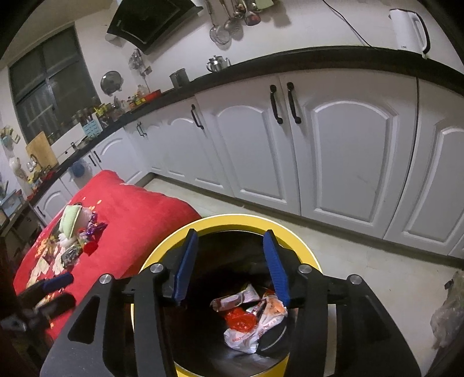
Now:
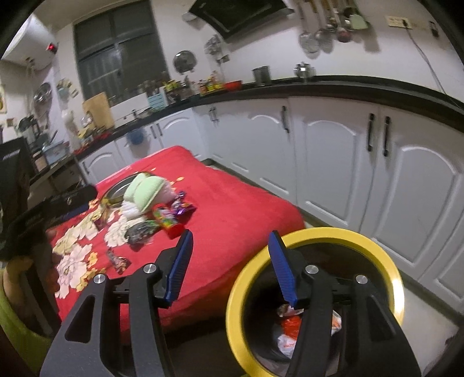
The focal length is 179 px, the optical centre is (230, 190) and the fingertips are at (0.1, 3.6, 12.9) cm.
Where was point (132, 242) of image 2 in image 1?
[65, 266]
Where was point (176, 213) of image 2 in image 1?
[89, 233]
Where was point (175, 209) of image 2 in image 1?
[89, 230]
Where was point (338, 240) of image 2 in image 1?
[226, 226]
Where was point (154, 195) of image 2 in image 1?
[74, 222]
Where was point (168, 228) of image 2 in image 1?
[83, 247]
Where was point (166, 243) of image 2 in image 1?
[86, 260]
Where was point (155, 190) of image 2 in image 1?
[74, 218]
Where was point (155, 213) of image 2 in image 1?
[78, 237]
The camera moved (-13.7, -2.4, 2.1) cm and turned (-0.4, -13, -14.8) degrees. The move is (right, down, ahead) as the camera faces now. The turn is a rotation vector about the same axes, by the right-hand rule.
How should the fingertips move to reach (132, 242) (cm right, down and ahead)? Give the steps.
Match in image 1: (65, 266)
Lens distortion: too large to triangulate
Depth ≈ 27.3 cm
Right of the camera ≈ -17.5 cm
Down from the camera ≈ 9.3 cm
Offset = (right, down, depth) - fingertips = (-17.5, 9.3, 27.3) - (0.1, 3.6, 12.9) = (-17.6, 5.7, 14.4) cm
Between the fingers? no
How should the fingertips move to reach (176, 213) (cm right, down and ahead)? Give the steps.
Match in image 1: (89, 233)
Lens distortion: too large to triangulate
Depth ≈ 31.1 cm
Right of the camera ≈ -9.8 cm
Down from the camera ≈ 4.1 cm
Offset = (right, down, depth) - fingertips = (-9.8, 4.1, 31.1) - (0.1, 3.6, 12.9) = (-9.9, 0.5, 18.2) cm
Between the fingers? no
